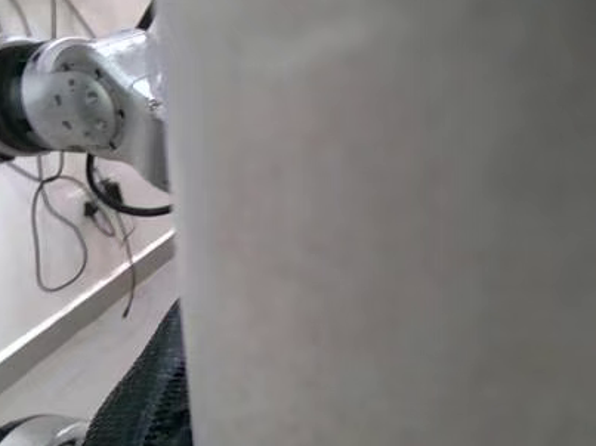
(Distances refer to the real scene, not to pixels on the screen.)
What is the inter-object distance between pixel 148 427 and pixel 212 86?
3.8 cm

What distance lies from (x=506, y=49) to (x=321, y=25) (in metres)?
0.013

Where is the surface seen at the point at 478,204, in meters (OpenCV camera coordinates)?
(0.014, -0.001, 0.047)

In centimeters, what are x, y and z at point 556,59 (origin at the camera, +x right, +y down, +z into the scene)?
(1.8, -1.2, 4.2)

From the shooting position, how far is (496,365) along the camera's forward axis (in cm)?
5.2

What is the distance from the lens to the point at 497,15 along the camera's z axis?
4.2cm

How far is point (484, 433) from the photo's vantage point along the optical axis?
5.5 centimetres

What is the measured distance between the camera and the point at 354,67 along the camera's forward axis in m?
0.045

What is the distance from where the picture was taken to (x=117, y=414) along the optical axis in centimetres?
6.7

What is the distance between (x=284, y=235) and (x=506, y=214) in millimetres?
18

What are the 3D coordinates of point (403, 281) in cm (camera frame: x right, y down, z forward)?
(0.9, 0.5, 5.0)

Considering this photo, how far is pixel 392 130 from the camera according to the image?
4.6 cm

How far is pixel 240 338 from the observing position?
0.188 ft

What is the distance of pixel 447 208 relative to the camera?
0.047 metres

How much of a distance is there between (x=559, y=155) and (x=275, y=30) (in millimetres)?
23

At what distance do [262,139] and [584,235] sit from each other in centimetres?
2.7

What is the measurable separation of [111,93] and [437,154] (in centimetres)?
29.3

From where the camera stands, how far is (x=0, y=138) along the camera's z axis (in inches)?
13.52
